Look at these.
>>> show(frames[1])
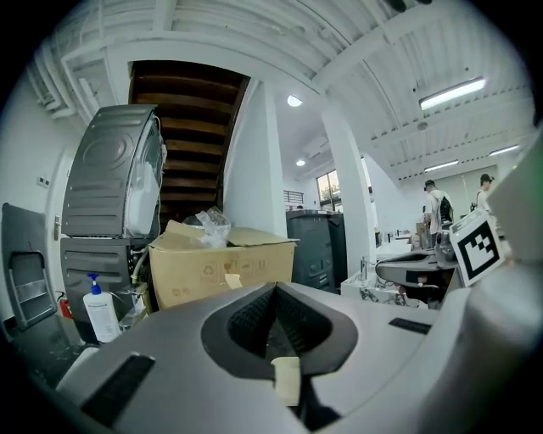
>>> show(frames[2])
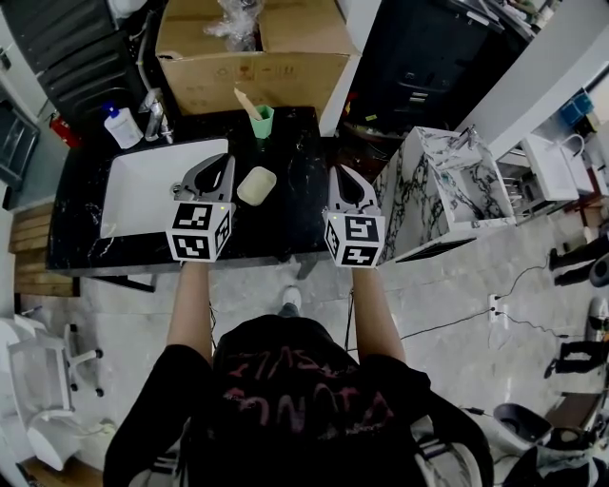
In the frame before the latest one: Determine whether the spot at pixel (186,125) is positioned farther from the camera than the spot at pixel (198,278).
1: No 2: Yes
2
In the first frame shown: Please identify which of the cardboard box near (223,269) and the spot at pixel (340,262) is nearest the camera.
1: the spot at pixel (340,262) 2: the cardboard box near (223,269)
2
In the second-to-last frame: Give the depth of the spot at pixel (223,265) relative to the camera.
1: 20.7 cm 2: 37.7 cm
2
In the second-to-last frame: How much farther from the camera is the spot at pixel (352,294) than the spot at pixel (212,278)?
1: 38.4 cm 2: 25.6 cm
2
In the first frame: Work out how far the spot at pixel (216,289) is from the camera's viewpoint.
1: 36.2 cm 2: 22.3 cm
1
